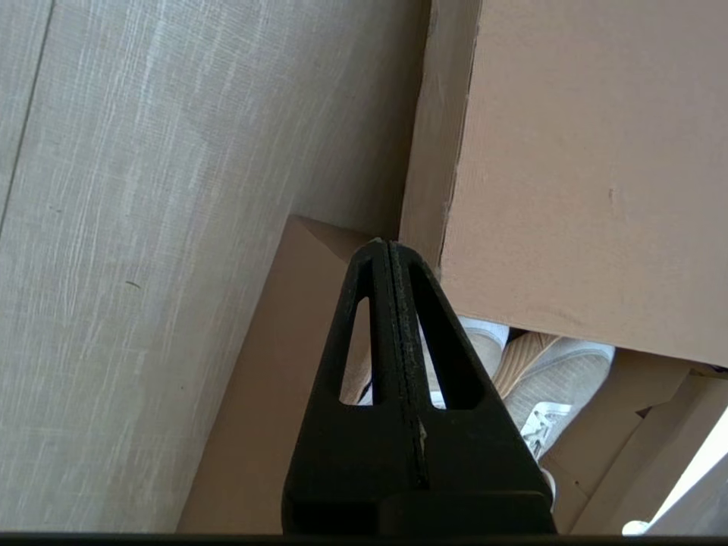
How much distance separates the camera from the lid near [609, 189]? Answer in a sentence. The lid near [609, 189] is at a depth of 25.7 cm.
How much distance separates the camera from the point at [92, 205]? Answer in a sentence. The point at [92, 205] is at a depth of 22.8 cm.
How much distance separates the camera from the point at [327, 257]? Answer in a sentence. The point at [327, 257] is at a depth of 24.2 cm.
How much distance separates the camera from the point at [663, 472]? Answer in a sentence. The point at [663, 472] is at a depth of 34.6 cm.
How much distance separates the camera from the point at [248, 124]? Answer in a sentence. The point at [248, 124] is at a depth of 24.8 cm.
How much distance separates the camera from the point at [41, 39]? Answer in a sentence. The point at [41, 39] is at a depth of 19.6 cm.
